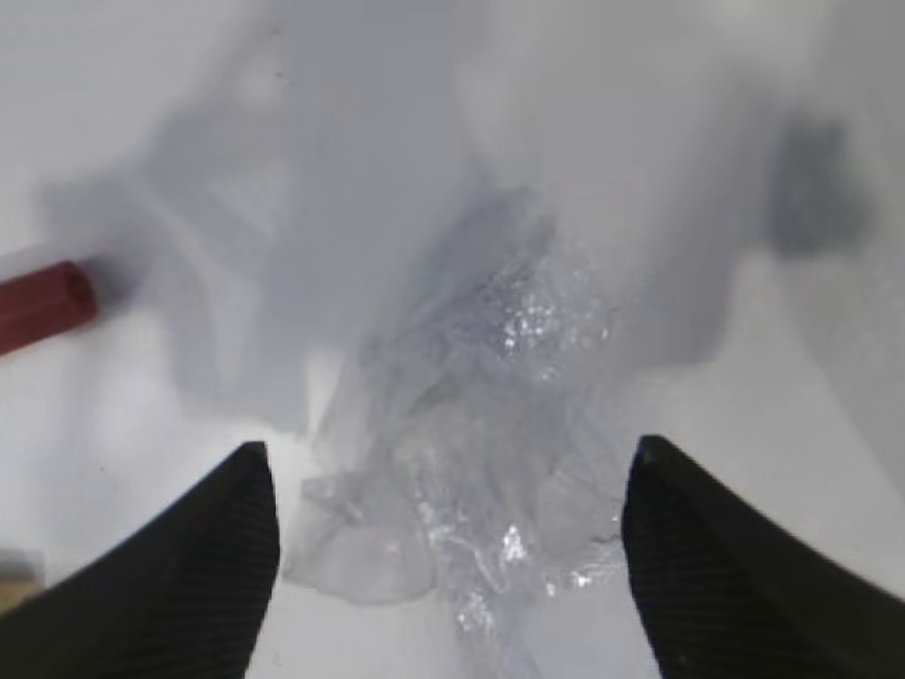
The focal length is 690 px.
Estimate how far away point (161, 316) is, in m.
0.133
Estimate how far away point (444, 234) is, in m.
0.136
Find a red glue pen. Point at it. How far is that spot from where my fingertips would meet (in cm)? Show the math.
Where the fingertips would meet: pixel (448, 457), depth ≈ 12.1 cm
Red glue pen: pixel (41, 303), depth ≈ 12.0 cm
Forward = object depth - fingertip depth = 12.0 - 12.1 = -0.1 cm
Right of the fingertips ≈ -7.0 cm
Down from the fingertips ≈ -2.7 cm
Straight-line distance = √(forward² + right² + down²) = √((-0.1)² + (-7.0)² + (-2.7)²) = 7.5 cm
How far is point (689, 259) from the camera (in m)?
0.144
